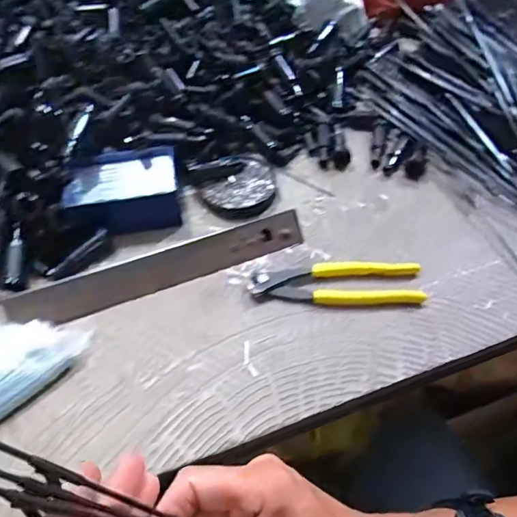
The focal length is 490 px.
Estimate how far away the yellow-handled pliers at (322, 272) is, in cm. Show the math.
Edges: (251, 294), (423, 291)
Actual span parallel to the image plane ~ 16.7 cm
Span in pixels = sqrt((423 - 251)**2 + (294 - 291)**2) = 172 px
Depth = focal length * actual span / span in pixels = 490 * 16.7 / 172 = 47.6 cm
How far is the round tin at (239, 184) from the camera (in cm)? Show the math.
Edges: (194, 188), (277, 188)
Actual span parallel to the image plane ~ 9.4 cm
Span in pixels = 277 - 194 = 83 px
Depth = focal length * actual span / span in pixels = 490 * 9.4 / 83 = 55.5 cm
